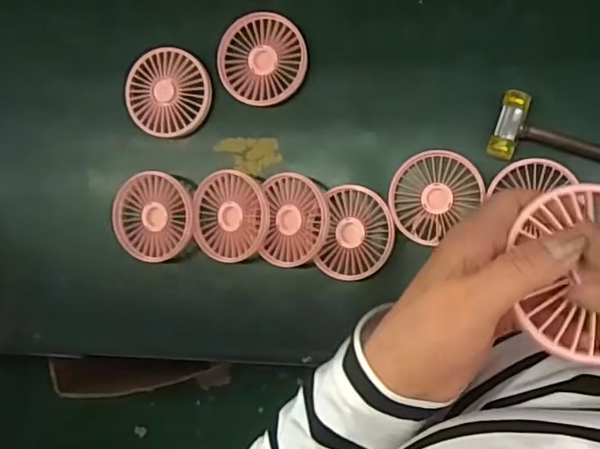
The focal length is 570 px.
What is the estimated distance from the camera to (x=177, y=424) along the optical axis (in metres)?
1.426

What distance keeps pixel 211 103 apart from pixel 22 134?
9.04 inches

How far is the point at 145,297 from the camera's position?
64.6 centimetres

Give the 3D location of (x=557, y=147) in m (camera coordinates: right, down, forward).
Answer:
(0.233, -0.071, 0.487)

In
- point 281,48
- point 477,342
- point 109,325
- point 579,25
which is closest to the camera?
point 477,342

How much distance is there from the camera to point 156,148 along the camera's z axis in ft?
2.168

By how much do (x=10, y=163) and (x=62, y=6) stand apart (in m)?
0.182

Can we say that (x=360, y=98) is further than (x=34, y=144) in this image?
No

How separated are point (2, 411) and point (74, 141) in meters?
1.083

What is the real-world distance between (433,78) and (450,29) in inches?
1.89

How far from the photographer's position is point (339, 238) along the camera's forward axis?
1.834 ft

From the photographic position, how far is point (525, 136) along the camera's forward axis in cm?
49.3

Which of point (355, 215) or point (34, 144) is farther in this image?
point (34, 144)

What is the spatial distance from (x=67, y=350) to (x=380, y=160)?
39.4 cm

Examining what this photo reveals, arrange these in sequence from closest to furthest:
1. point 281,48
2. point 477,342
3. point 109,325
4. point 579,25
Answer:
point 477,342 < point 579,25 < point 281,48 < point 109,325

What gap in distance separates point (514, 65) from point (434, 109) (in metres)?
0.086

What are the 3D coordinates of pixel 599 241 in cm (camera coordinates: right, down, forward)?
(13.7, 0.7, 24.1)

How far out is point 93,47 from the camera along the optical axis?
0.689 m

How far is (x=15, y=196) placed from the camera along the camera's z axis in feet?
2.374

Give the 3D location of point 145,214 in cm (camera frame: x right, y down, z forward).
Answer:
(-14.8, -0.9, 62.8)

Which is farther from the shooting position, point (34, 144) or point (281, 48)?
point (34, 144)

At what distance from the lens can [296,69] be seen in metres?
0.580

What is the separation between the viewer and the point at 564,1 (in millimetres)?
500
